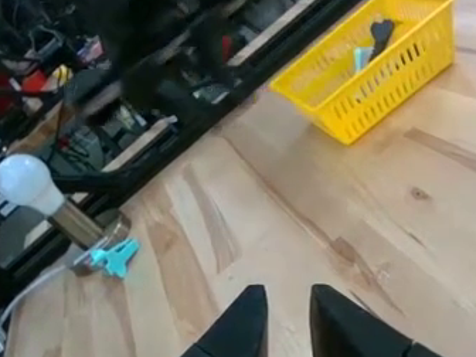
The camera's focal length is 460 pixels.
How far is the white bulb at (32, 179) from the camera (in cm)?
52.7
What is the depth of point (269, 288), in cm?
35.8
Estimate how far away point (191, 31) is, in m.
0.366
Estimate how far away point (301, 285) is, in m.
0.341
